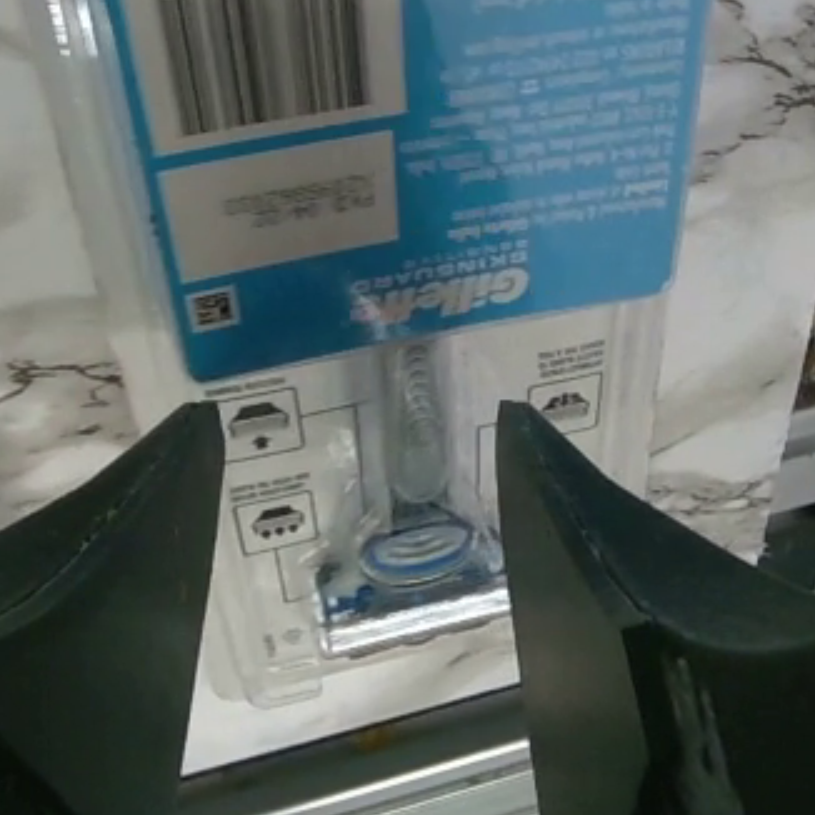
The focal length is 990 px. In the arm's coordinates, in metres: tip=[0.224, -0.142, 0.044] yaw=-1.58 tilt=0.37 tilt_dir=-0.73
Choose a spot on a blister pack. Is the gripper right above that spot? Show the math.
Blister pack: at (391, 118)
Going straight down, the gripper lands at: (315, 302)
Gap right in the picture ≈ 0.009 m
Gap up in the picture ≈ 0.044 m
Picture right, in the arm's axes = (cos(yaw), sin(yaw)) = (cos(-1.58), sin(-1.58)) = (-0.009, -1.000)
Picture up, in the arm's axes = (-sin(yaw), cos(yaw)) = (1.000, -0.009)
Move = gap right × picture right + gap up × picture up = 0.009 × (-0.009, -1.000) + 0.044 × (1.000, -0.009) = (0.044, -0.009) m
New position = tip + move = (0.224, -0.142) + (0.044, -0.009) = (0.268, -0.151) m
Length of the move = √(0.044² + (-0.009)²) = 0.045 m
Lined up (within 0.02 m)? 0.045 ≥ 0.02, so no
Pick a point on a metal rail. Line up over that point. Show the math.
Metal rail: at (416, 813)
Going straight down, the gripper lands at: (315, 302)
Gap right in the picture ≈ 0.021 m
Gap up in the picture ≈ -0.196 m
Picture right, in the arm's axes = (cos(yaw), sin(yaw)) = (cos(-1.58), sin(-1.58)) = (-0.009, -1.000)
Picture up, in the arm's axes = (-sin(yaw), cos(yaw)) = (1.000, -0.009)
Move = gap right × picture right + gap up × picture up = 0.021 × (-0.009, -1.000) + (-0.196) × (1.000, -0.009) = (-0.196, -0.019) m
New position = tip + move = (0.224, -0.142) + (-0.196, -0.019) = (0.028, -0.161) m
Length of the move = √((-0.196)² + (-0.019)²) = 0.197 m
Already lined up (within 0.02 m)? 0.197 ≥ 0.02, so no
